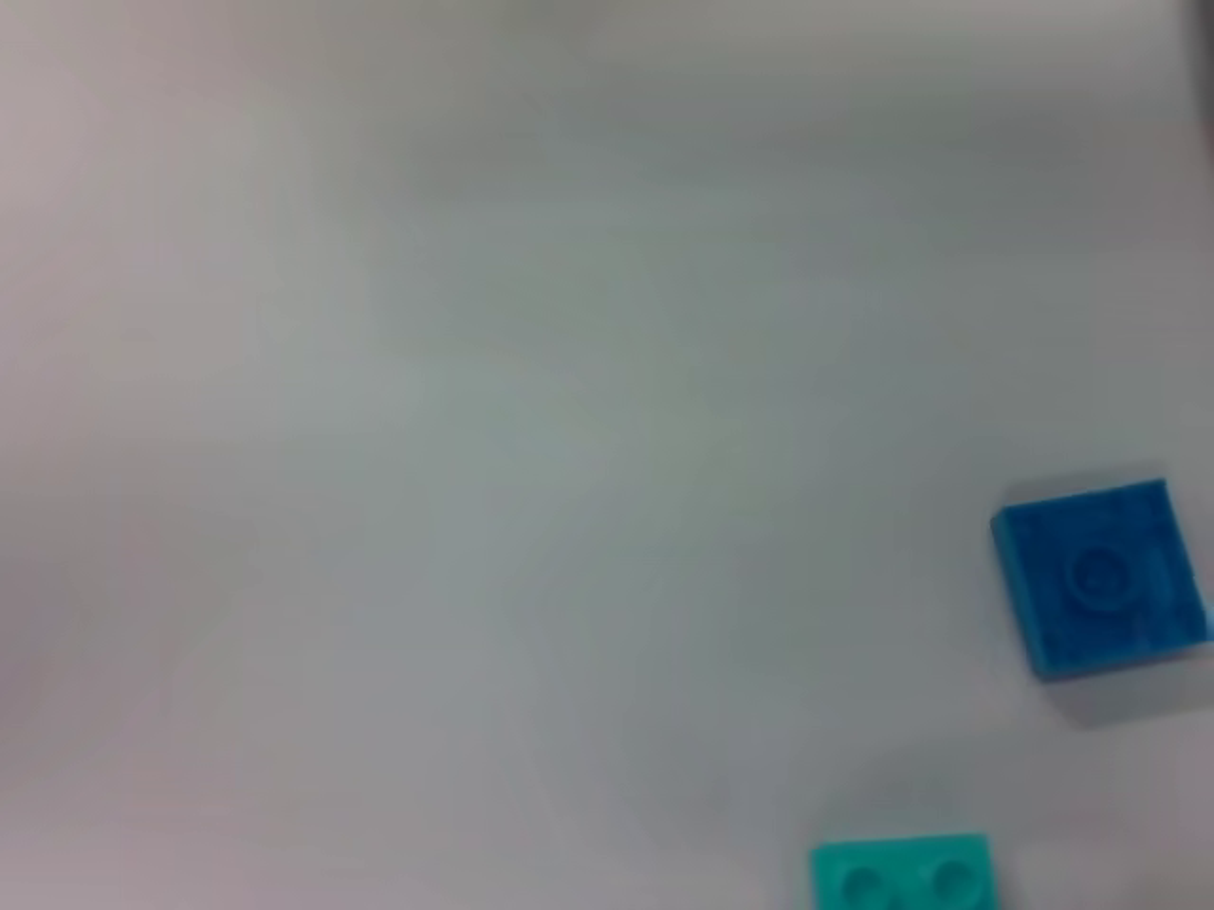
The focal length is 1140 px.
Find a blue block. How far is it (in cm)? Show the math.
Pixel: (1101, 579)
Edge pixels: (1078, 493), (1122, 668)
Apparent span = √((1122 − 1078)² + (668 − 493)²) = 180 px
Actual span ≈ 3.5 cm
Distance = focal length × actual span ÷ apparent span = 1140 × 3.5 ÷ 180 = 22.2 cm
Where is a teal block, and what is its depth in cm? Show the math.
Pixel: (905, 878)
Edge pixels: (810, 872), (994, 872)
Apparent span = 994 − 810 = 184 px
Actual span ≈ 3.2 cm
Distance = focal length × actual span ÷ apparent span = 1140 × 3.2 ÷ 184 = 19.8 cm
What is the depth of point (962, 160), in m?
0.263
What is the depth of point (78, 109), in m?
0.279
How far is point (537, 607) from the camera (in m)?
0.233
